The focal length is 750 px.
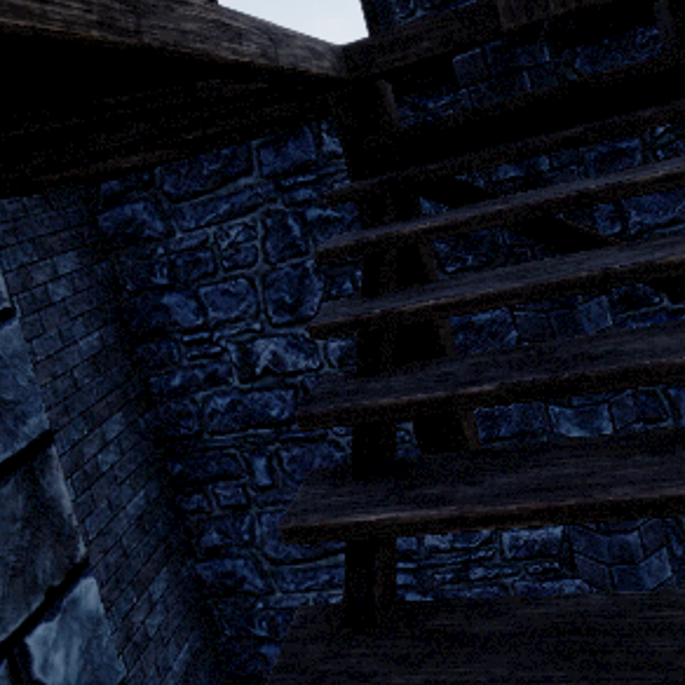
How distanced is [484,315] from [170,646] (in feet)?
13.2

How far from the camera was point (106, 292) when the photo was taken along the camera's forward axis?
676cm

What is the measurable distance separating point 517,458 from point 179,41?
1.41 meters

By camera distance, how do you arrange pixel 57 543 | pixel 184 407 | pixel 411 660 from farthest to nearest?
pixel 184 407 → pixel 411 660 → pixel 57 543

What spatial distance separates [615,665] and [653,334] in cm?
96

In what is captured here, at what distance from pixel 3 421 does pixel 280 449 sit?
6158 millimetres

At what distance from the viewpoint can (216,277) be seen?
669cm

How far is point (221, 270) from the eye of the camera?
6661 millimetres

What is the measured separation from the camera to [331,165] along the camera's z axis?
6.17 metres

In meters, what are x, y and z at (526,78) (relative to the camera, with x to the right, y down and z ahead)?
(0.97, -1.43, 4.01)

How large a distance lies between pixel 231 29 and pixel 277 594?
6.52m

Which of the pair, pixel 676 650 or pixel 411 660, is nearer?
pixel 676 650

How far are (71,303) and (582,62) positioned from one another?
449 cm

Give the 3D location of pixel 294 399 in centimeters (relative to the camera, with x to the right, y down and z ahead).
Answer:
(-47, 47, 688)

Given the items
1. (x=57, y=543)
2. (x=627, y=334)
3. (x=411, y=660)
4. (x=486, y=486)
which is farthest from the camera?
(x=627, y=334)

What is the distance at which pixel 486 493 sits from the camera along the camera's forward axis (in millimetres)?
2023

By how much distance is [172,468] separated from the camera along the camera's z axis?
738 centimetres

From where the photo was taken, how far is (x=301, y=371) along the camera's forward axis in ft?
22.3

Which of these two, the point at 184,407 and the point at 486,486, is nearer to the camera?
the point at 486,486

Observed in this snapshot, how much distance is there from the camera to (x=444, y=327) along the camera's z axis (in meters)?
3.68

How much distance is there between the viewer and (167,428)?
726 centimetres

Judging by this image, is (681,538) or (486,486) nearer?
(486,486)

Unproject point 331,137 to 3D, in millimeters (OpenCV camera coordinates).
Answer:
(-105, -1727, 6095)
